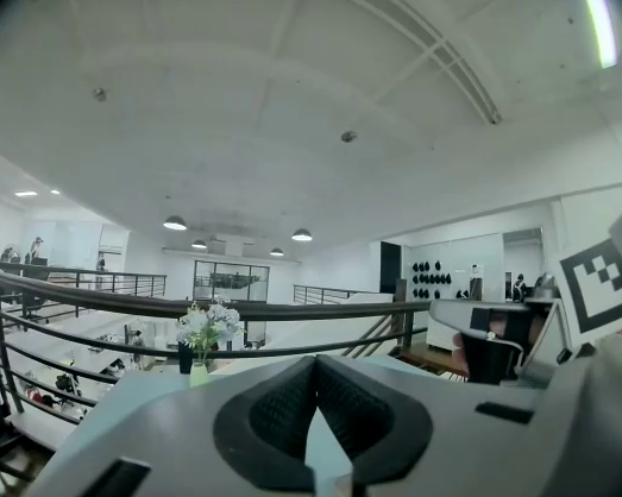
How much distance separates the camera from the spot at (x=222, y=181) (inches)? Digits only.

146.5

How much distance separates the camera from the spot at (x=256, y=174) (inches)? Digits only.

141.6

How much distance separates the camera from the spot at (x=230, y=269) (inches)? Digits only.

243.6

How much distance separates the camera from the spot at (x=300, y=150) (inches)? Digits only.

119.2

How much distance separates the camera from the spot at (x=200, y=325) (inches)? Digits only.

14.5

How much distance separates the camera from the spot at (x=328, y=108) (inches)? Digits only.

88.2

